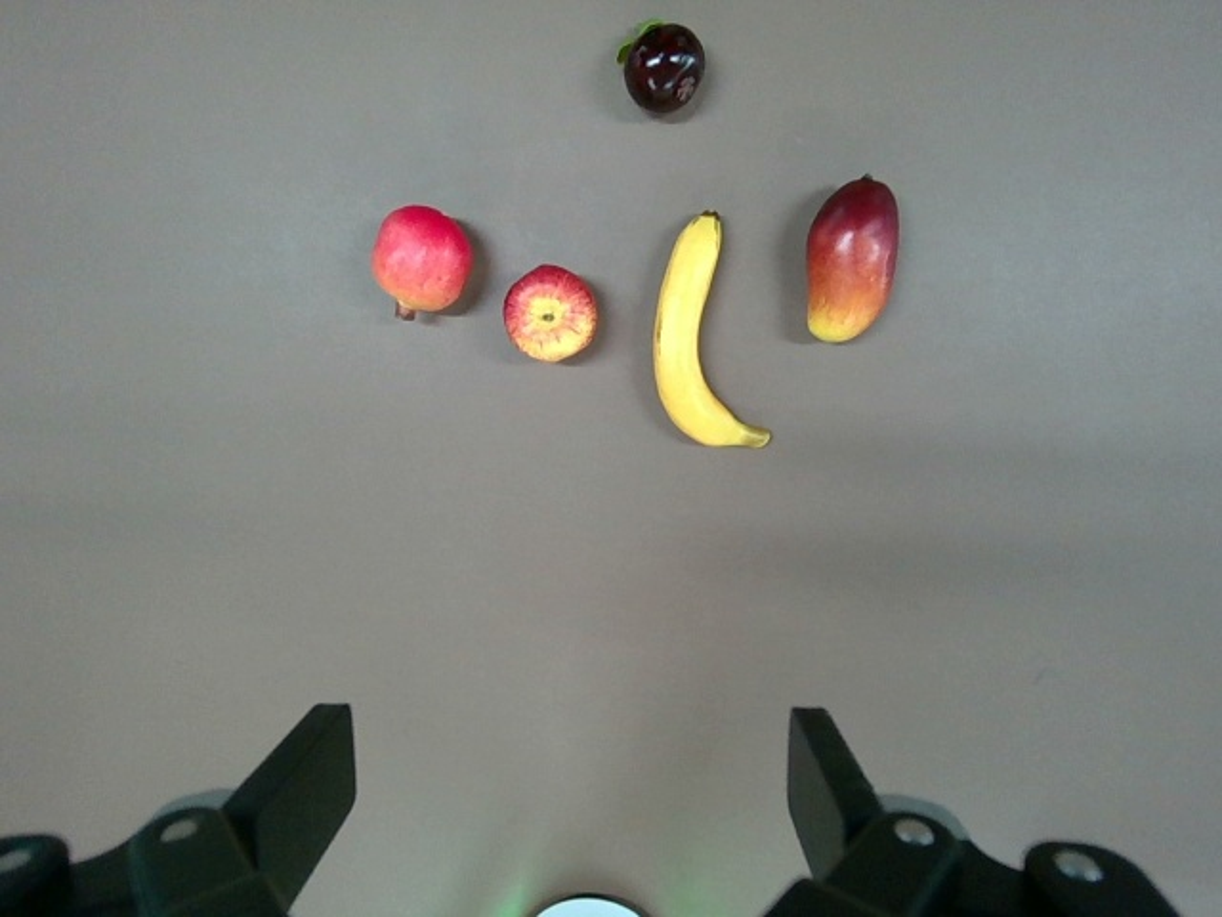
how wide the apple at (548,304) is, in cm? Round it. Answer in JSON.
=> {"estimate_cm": 7}
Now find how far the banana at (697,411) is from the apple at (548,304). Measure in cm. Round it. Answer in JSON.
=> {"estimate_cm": 15}
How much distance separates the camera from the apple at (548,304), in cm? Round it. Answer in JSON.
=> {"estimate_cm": 56}
